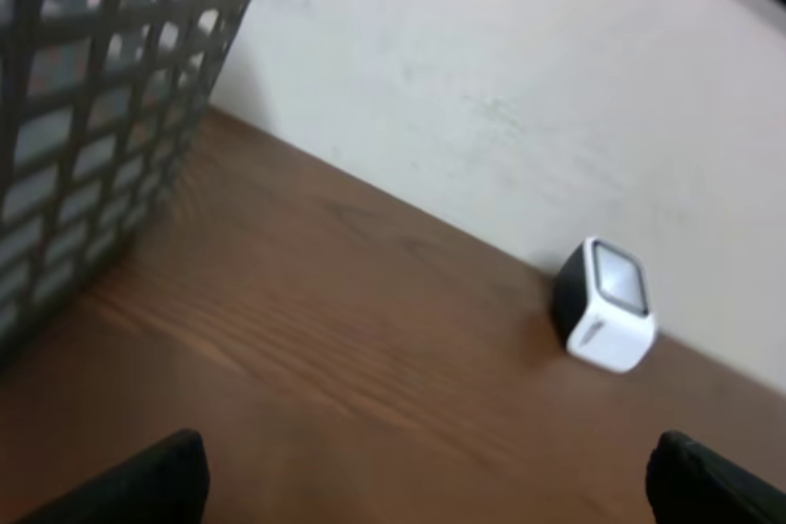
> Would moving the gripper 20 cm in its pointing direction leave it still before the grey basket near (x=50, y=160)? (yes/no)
no
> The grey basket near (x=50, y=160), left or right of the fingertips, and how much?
left by 4.8 in
